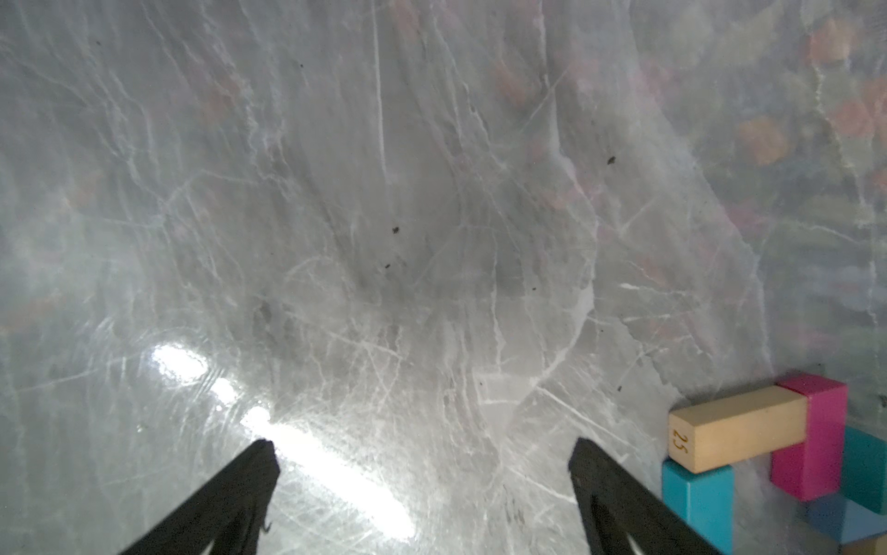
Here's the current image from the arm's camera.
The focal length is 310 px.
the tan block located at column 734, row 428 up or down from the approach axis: down
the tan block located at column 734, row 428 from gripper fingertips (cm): 16.9
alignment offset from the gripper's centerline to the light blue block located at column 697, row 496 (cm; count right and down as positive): [13.6, 7.6]
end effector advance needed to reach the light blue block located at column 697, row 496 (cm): 3.2
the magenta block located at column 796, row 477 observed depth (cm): 17.5
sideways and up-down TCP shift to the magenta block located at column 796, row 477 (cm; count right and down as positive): [20.7, 8.5]
